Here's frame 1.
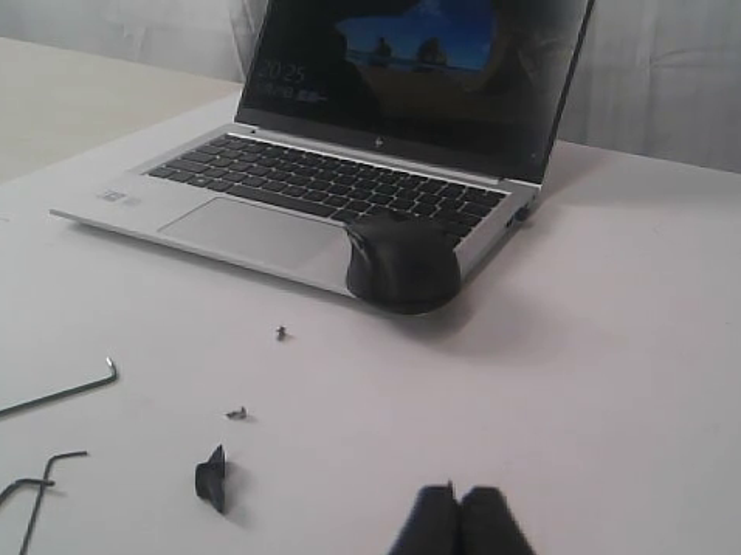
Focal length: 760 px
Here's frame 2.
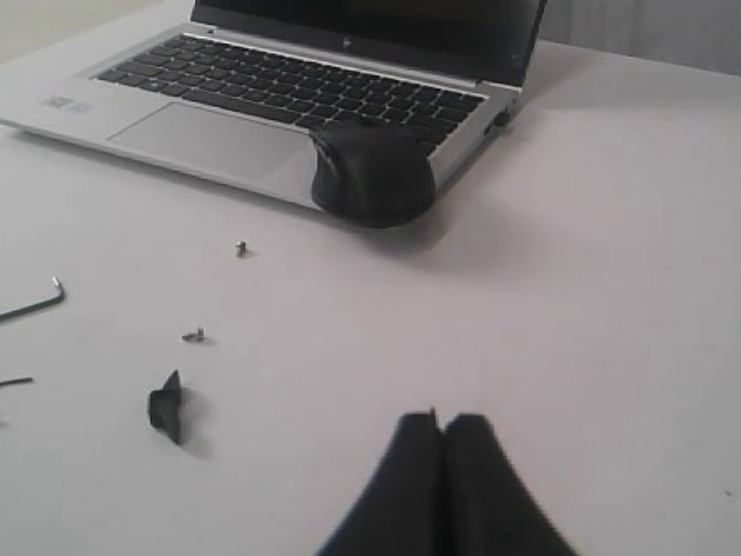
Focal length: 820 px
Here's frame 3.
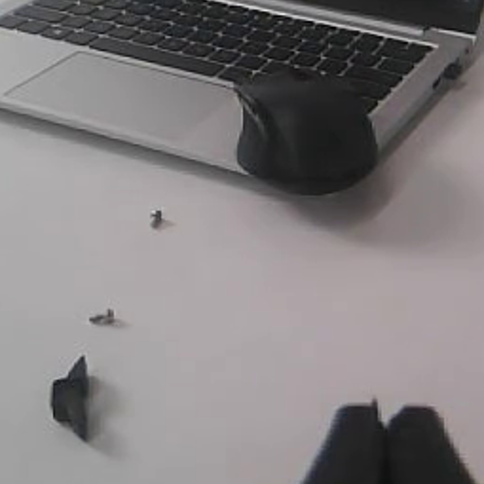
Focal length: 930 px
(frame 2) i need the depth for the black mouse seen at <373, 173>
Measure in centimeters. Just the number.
44.0

